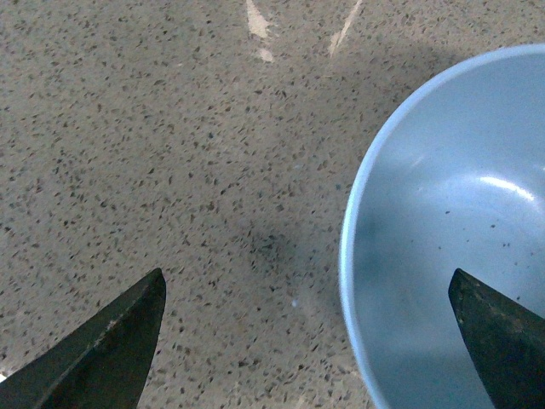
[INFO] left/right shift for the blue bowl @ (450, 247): right 67 millimeters
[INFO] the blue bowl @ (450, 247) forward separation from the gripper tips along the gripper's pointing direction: 39 millimeters
